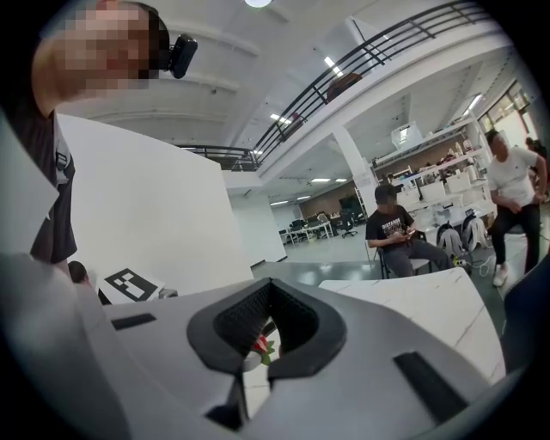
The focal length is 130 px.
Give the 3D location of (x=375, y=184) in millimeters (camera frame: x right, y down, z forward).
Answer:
(1561, -514, 1692)

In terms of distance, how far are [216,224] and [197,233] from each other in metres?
0.207

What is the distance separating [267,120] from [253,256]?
18.067ft

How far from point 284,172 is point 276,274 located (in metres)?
2.597

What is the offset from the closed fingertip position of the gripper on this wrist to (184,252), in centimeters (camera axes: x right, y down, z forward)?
(-68.9, 21.6, 76.0)

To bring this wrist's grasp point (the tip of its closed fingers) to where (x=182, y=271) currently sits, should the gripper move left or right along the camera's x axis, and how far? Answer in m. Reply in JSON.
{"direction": "left", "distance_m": 0.676}

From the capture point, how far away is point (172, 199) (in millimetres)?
911

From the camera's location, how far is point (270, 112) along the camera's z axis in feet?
14.486

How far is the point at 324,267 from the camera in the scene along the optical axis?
97.84 inches

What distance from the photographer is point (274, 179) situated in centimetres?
348.3

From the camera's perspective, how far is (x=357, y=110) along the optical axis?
148.2cm

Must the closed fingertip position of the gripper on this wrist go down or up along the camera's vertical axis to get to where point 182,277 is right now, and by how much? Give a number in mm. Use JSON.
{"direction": "down", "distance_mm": 388}

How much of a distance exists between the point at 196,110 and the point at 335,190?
6.476m

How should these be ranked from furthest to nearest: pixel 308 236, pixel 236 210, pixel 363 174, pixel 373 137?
pixel 308 236 > pixel 236 210 > pixel 373 137 > pixel 363 174

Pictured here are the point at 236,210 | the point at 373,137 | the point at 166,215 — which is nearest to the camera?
the point at 166,215

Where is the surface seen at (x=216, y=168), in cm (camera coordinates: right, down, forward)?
(-68.1, -58.4, 140.6)

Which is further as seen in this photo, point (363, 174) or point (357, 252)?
point (357, 252)

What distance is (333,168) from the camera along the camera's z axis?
4.246 m

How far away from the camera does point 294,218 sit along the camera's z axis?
5397 millimetres

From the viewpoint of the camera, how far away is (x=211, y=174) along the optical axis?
1318mm

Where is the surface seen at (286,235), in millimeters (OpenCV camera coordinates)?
(508, 790, 5466)

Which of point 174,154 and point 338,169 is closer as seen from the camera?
point 174,154

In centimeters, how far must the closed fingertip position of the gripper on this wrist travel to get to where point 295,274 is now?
287.9

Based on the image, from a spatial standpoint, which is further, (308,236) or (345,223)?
(308,236)

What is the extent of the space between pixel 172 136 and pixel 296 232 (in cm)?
661.8

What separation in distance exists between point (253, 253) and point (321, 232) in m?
3.203

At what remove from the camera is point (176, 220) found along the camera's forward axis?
2.940 ft
